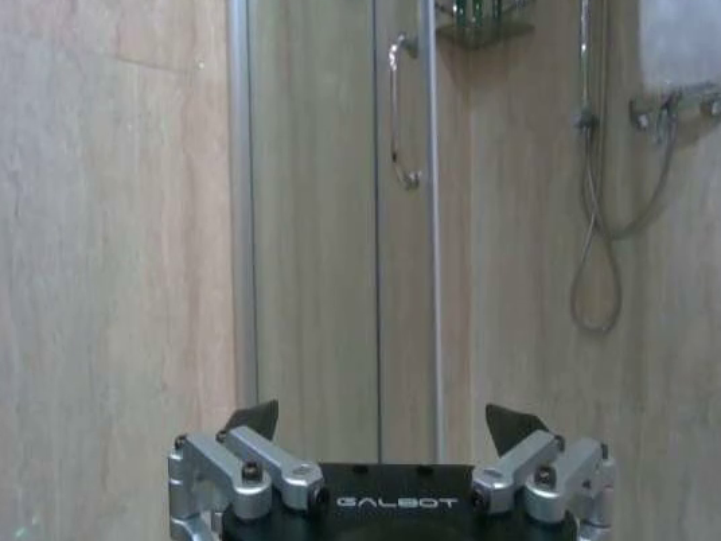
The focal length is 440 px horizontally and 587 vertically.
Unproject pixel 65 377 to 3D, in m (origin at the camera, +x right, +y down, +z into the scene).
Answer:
(-0.485, 0.132, 0.715)

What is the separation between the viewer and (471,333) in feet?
4.804

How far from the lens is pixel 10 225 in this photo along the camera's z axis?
661 millimetres

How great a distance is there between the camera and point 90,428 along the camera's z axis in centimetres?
74.1

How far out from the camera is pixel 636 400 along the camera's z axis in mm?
1137

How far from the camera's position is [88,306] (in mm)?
734

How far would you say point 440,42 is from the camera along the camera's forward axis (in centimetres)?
134.6

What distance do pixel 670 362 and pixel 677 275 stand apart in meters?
0.165

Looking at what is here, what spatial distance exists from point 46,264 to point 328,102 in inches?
19.36

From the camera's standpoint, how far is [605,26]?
1179mm

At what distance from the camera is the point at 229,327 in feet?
2.987

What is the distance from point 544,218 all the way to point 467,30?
50.4cm

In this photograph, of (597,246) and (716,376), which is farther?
(597,246)

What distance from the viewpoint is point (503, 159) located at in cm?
138.1

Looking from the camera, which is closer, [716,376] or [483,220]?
[716,376]

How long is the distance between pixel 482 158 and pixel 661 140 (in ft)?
1.617

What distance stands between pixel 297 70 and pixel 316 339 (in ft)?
1.146

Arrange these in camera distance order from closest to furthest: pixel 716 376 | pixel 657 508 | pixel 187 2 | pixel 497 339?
pixel 187 2 → pixel 716 376 → pixel 657 508 → pixel 497 339

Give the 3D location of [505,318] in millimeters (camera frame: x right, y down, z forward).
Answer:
(458, 112, 1382)

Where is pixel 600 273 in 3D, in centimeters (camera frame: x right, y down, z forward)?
(65.9, 0.6, 119.4)

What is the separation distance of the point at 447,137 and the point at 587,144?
39.8cm

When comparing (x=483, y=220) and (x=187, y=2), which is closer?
(x=187, y=2)

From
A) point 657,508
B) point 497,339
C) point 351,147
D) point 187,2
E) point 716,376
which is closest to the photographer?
point 351,147
